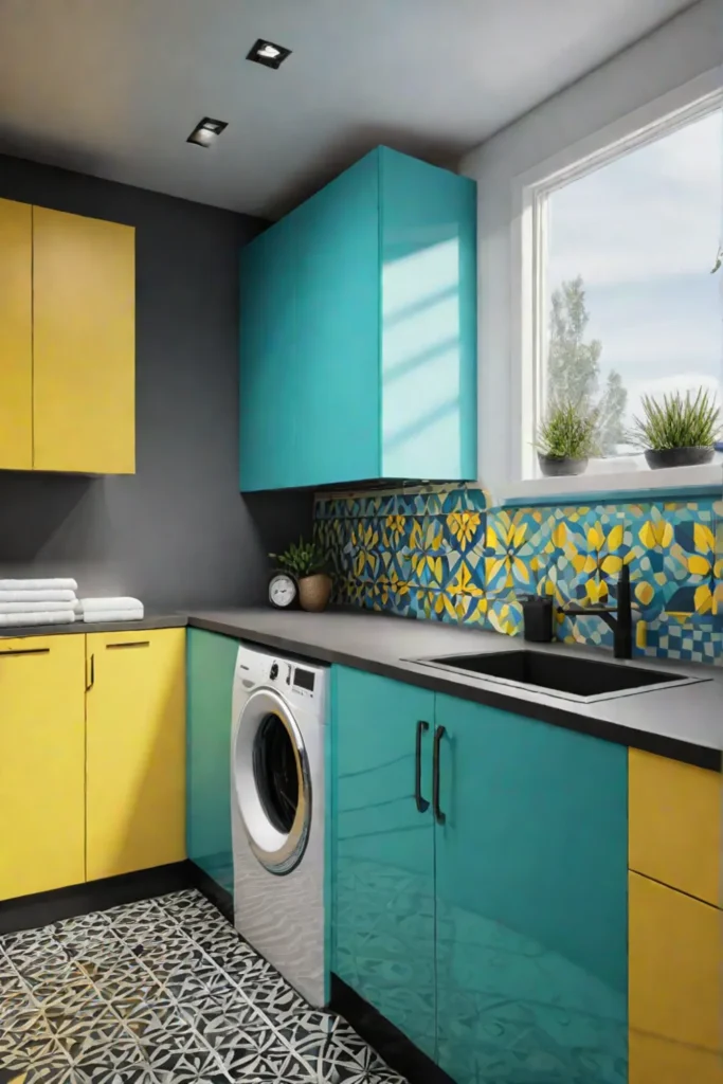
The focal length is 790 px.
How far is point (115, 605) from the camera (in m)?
2.725
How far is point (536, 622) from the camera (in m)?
2.271
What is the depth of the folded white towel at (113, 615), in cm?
270.7
